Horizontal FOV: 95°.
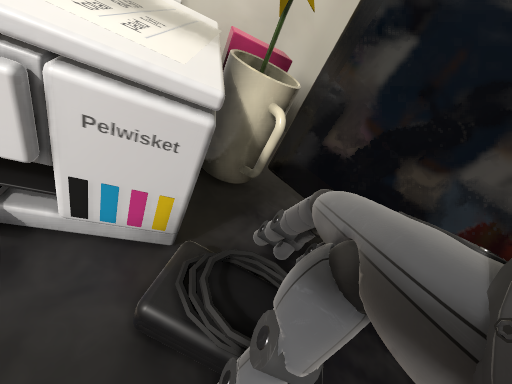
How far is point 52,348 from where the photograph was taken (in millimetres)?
144

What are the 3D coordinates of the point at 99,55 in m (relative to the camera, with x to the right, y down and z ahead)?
(-0.078, -0.068, 0.117)

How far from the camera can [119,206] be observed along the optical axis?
0.18 m

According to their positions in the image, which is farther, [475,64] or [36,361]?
[475,64]

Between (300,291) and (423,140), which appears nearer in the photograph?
(300,291)

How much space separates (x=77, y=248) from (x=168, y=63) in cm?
16.3

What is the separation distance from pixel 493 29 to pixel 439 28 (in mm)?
36

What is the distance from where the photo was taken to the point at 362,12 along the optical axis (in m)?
0.22

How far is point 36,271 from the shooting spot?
0.17m

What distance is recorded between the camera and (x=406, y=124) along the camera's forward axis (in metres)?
0.23

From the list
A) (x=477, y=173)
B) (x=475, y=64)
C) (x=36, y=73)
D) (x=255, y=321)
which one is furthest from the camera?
(x=477, y=173)

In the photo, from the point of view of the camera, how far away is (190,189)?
6.95 inches

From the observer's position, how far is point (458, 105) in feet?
0.68

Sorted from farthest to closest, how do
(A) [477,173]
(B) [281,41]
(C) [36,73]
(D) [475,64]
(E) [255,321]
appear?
1. (B) [281,41]
2. (A) [477,173]
3. (D) [475,64]
4. (E) [255,321]
5. (C) [36,73]

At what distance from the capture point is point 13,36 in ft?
0.36

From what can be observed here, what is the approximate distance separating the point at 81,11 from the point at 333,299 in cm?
19.9

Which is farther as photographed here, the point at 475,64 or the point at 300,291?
the point at 475,64

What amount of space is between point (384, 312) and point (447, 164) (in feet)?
0.75

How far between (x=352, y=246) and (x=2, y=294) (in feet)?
0.71

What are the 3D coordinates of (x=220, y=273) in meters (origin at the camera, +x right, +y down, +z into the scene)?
(-0.029, 0.066, 0.189)

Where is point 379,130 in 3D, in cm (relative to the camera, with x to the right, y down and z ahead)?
(13.0, -6.5, 24.7)

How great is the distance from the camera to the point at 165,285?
6.46 inches
